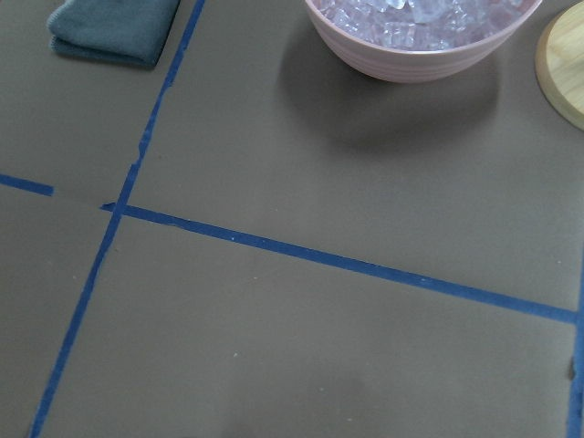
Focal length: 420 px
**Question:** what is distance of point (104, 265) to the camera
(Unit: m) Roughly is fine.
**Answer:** 0.38

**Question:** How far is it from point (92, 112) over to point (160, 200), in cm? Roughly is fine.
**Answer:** 12

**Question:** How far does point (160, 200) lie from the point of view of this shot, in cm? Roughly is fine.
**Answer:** 39

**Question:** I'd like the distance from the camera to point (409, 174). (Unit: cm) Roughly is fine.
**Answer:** 37

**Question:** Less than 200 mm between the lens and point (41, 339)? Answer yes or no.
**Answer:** no

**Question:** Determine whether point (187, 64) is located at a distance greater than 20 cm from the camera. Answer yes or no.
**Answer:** yes

